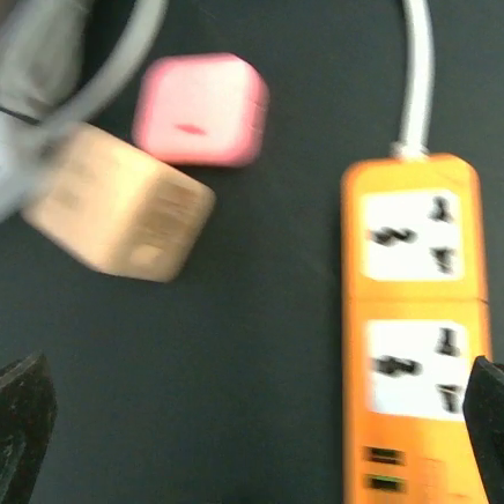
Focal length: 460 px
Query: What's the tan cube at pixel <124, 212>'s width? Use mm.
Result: It measures about 78 millimeters.
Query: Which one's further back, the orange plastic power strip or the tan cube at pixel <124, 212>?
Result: Probably the tan cube.
